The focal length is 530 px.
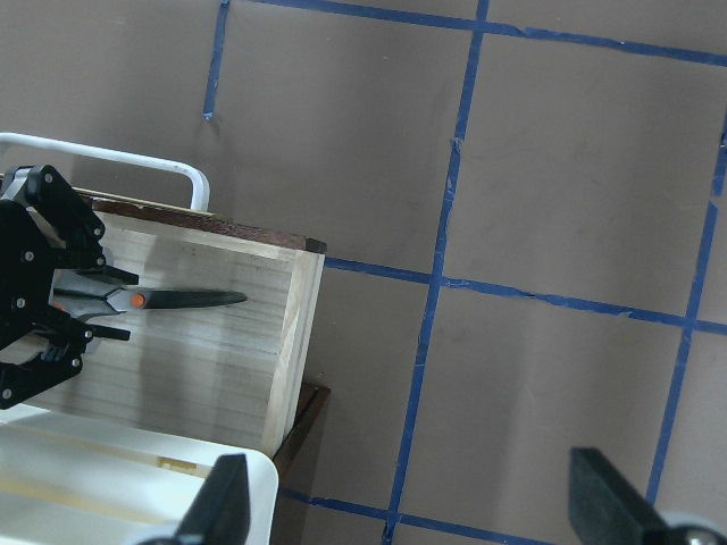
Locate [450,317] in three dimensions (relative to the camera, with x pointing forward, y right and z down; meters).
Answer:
(0.506, 0.077, 0.047)

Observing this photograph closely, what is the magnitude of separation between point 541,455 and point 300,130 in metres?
0.39

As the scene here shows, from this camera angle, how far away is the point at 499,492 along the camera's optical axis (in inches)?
20.16

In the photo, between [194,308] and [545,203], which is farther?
[545,203]

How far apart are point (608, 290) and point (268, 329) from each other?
317 mm

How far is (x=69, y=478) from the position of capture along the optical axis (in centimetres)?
26.6

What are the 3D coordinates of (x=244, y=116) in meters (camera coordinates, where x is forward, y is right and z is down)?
(0.510, -0.122, -0.148)

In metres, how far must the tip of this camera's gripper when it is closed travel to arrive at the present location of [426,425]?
0.37

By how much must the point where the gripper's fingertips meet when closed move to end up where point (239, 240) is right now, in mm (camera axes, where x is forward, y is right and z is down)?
(172, -93, -78)

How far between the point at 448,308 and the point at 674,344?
213 millimetres

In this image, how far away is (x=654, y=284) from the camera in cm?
48.9

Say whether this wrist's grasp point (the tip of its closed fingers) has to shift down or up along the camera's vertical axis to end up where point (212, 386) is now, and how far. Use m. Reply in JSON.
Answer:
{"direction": "down", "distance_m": 0.029}

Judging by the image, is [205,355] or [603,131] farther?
[603,131]

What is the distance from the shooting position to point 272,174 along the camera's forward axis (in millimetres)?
511

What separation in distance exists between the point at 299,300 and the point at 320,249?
38mm

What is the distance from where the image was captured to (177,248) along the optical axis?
1.290 ft

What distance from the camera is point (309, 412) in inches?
17.55

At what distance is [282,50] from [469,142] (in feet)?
0.66

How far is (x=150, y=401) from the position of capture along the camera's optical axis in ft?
1.31

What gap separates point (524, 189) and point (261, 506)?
1.160ft

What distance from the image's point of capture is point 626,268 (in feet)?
1.61

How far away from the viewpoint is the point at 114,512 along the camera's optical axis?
255 millimetres

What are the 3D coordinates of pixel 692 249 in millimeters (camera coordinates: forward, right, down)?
(484, 298, -18)

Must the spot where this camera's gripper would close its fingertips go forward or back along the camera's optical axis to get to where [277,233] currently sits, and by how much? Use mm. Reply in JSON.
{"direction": "forward", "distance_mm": 170}
